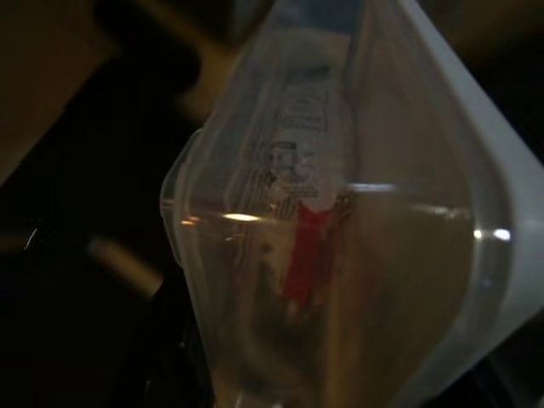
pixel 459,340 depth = 10 centimeters
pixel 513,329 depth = 10 centimeters
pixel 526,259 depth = 9 centimeters
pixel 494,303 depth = 10 centimeters
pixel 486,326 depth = 10 centimeters
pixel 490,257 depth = 10 centimeters
